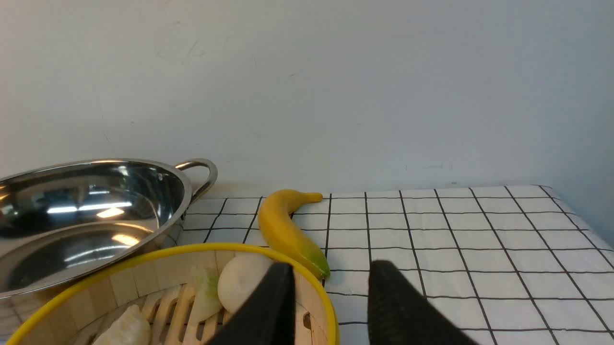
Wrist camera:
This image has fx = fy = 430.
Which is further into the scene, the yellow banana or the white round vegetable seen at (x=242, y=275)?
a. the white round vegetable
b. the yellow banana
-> b
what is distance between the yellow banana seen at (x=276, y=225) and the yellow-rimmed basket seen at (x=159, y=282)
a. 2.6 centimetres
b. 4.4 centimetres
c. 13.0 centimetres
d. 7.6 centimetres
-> c
